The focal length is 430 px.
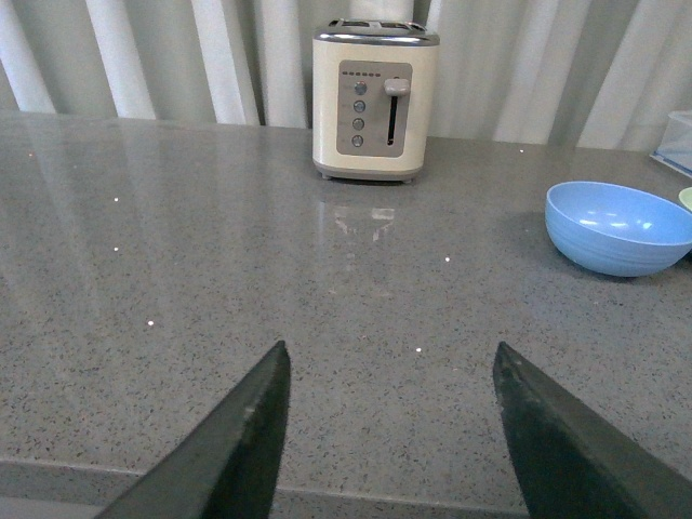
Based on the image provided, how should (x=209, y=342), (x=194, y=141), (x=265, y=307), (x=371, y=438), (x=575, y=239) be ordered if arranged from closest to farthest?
(x=371, y=438) → (x=209, y=342) → (x=265, y=307) → (x=575, y=239) → (x=194, y=141)

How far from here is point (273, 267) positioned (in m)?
0.40

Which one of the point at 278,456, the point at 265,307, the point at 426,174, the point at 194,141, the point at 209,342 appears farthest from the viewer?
the point at 194,141

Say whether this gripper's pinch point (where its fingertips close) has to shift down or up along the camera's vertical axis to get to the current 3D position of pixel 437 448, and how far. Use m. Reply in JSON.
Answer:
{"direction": "down", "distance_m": 0.083}

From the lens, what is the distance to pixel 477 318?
13.62 inches

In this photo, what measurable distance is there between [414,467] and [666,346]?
22.9 centimetres

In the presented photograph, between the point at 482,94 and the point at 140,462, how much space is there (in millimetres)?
756

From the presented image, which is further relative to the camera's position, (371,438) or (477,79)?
(477,79)

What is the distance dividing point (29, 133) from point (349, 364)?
2.536 feet

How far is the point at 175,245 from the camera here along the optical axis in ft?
1.42

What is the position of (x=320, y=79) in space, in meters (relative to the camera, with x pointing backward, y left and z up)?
(-0.508, 0.029, 0.220)

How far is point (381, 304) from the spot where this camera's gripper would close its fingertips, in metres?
0.26

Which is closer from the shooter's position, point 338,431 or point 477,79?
point 338,431

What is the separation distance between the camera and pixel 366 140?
533 millimetres

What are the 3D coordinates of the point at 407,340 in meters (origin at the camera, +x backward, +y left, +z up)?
(-0.322, -0.046, -0.055)

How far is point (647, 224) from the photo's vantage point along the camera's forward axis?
0.44 meters

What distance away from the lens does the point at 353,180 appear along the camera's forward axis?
59.6 centimetres

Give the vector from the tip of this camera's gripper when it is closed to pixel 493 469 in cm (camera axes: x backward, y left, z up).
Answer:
(-13.3, -7.2, -9.0)

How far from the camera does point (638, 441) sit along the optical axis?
0.832 feet

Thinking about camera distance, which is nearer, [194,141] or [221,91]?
[194,141]

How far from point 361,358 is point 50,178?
518 millimetres

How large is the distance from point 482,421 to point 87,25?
89.1 cm

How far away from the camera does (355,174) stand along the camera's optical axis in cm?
55.9

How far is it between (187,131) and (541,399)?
823 millimetres

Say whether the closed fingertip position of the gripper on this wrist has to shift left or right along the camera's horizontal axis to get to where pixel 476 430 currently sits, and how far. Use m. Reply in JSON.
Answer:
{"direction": "right", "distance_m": 0.069}

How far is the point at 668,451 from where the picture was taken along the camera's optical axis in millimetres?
248

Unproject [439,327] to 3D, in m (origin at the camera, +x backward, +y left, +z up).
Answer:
(-0.337, -0.073, -0.048)
